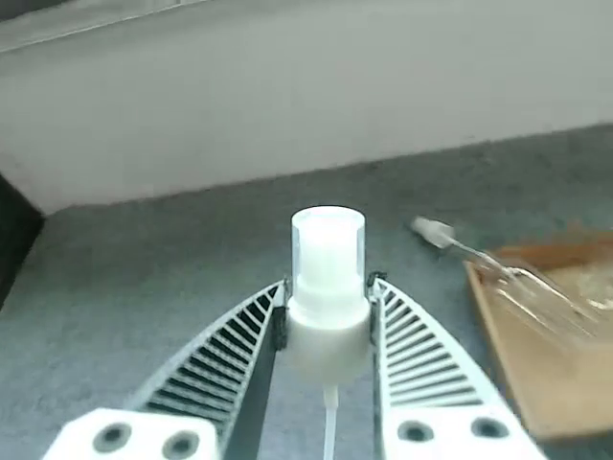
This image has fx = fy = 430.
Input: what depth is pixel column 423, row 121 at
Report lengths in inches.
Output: About 19.1 inches.
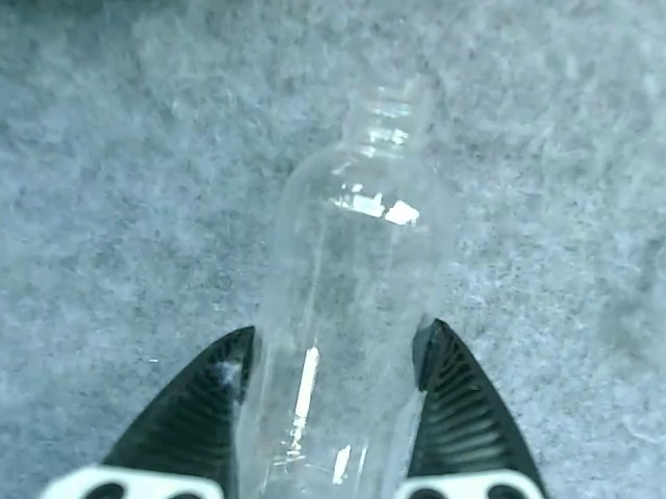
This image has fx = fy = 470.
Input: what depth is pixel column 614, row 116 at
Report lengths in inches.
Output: About 5.2 inches.
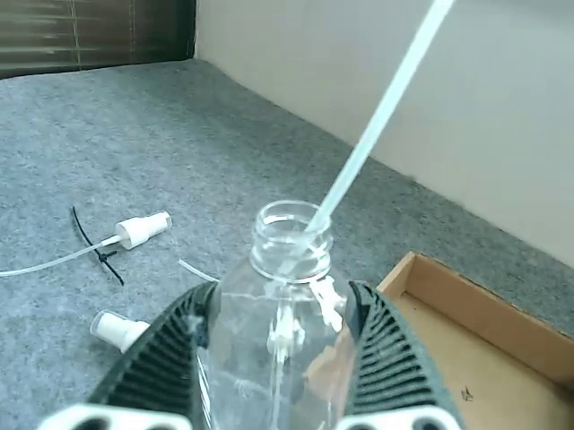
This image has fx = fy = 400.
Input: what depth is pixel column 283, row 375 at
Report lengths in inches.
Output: About 4.2 inches.
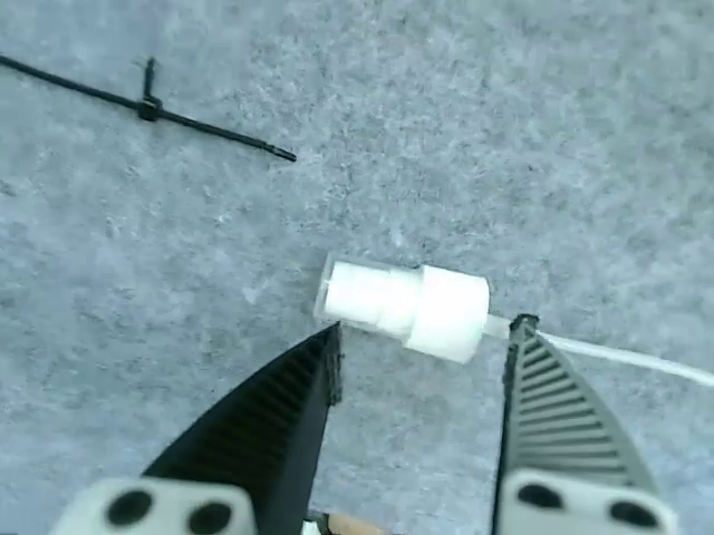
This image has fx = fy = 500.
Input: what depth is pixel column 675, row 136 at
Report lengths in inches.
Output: About 4.4 inches.
